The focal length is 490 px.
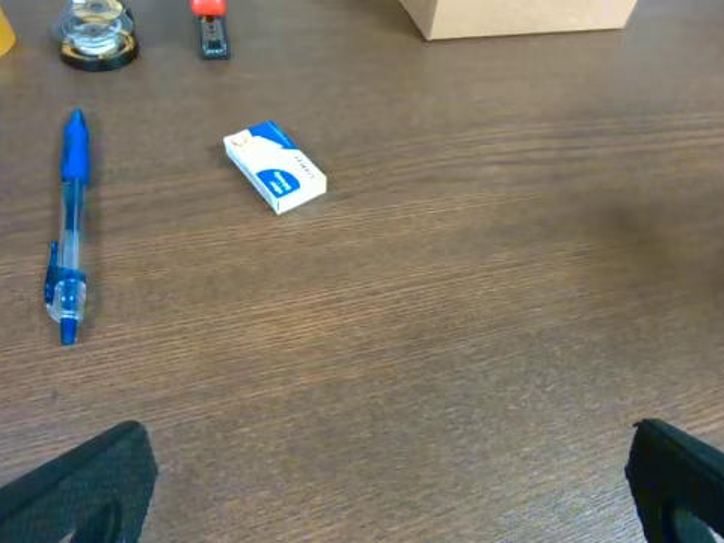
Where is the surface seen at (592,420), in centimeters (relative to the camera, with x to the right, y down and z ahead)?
(10.3, 6.7, 21.1)

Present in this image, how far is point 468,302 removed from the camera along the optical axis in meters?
0.24

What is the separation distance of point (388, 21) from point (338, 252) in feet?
0.75

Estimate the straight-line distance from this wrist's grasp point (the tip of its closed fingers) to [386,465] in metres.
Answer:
0.11

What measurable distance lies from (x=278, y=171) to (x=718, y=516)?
0.23 metres

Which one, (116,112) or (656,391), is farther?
(116,112)

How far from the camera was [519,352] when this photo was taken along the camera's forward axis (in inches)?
8.94

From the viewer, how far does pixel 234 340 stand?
0.717ft

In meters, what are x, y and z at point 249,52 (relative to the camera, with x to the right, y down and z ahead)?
(-0.076, -0.150, 0.339)

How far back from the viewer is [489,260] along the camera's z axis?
257 millimetres

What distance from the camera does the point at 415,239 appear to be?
0.853 ft

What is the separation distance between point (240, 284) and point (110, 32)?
200 millimetres

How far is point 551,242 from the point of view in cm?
26.8

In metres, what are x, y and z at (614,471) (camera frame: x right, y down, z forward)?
(0.107, 0.085, 0.199)

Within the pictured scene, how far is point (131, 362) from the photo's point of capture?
0.686 ft

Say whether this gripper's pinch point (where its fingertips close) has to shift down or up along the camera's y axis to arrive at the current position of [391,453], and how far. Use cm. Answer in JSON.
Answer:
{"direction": "down", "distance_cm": 3.9}

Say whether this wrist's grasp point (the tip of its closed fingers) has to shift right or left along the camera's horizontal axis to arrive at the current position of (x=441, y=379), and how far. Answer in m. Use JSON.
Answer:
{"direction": "right", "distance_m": 0.030}

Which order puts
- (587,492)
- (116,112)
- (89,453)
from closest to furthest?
(89,453) → (587,492) → (116,112)

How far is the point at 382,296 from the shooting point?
0.780ft

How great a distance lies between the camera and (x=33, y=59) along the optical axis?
12.26 inches

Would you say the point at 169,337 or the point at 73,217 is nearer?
the point at 169,337

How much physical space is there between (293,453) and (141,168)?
173 mm

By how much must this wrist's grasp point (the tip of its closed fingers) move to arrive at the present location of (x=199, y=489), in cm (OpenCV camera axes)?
(-6.5, 4.6, 8.9)

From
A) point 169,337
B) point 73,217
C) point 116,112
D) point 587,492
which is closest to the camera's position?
point 587,492

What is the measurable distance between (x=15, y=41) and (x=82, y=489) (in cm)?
34.6

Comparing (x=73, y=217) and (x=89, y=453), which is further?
(x=73, y=217)

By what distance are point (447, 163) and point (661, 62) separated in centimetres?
24.7
